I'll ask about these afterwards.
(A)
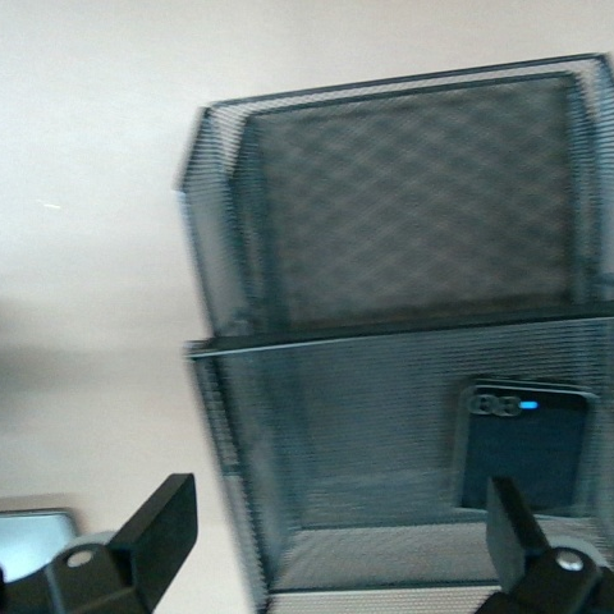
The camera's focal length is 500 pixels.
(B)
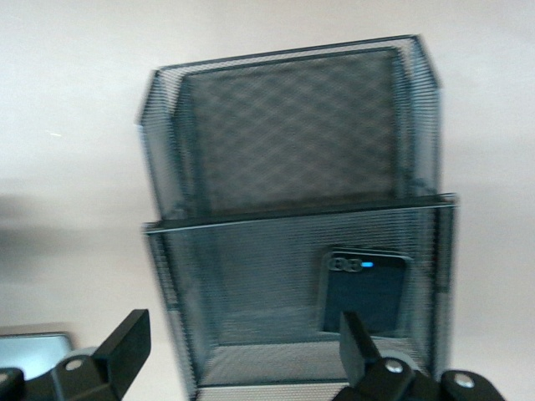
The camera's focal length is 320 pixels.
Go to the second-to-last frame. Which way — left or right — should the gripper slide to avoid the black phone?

Left.

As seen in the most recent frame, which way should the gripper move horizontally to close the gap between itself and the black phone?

Right.

